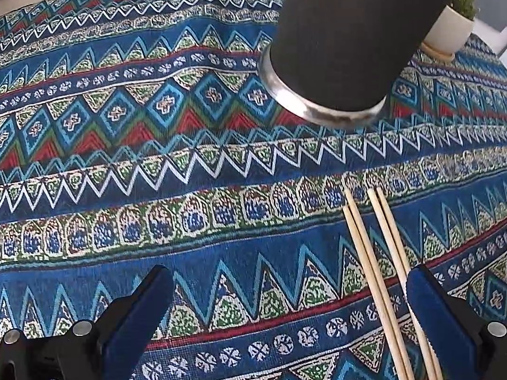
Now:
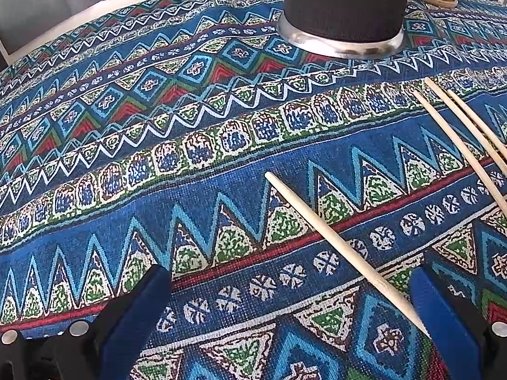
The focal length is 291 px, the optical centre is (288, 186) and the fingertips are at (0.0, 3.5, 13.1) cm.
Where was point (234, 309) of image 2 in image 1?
[182, 374]
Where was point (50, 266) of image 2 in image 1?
[21, 303]
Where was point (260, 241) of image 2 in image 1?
[207, 325]
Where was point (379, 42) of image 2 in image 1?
[357, 111]
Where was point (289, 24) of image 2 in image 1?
[272, 68]
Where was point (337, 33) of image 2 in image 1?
[318, 98]
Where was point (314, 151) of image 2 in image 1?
[266, 244]
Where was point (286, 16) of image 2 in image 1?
[271, 57]
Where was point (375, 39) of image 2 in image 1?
[354, 109]
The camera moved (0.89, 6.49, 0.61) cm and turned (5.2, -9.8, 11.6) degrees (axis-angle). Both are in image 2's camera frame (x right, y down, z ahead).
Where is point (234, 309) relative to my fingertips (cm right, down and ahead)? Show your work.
Same point in image 1: (182, 374)
Lens distortion: too large to triangulate
Estimated depth ≈ 10.9 cm
Right of the camera ≈ -2.2 cm
Down from the camera ≈ 5.0 cm
Offset = (right, down, depth) - fingertips = (-2.2, 5.0, 10.9) - (0.0, 3.5, 13.1) = (-2.2, 1.5, -2.2) cm
Would closing now pinch that exact spot? maybe
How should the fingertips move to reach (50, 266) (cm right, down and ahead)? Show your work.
Same point in image 1: (21, 303)
Lens distortion: too large to triangulate
Estimated depth ≈ 11.3 cm
Right of the camera ≈ -12.9 cm
Down from the camera ≈ 4.3 cm
Offset = (right, down, depth) - fingertips = (-12.9, 4.3, 11.3) - (0.0, 3.5, 13.1) = (-12.9, 0.8, -1.8) cm
Would closing now pinch that exact spot? no
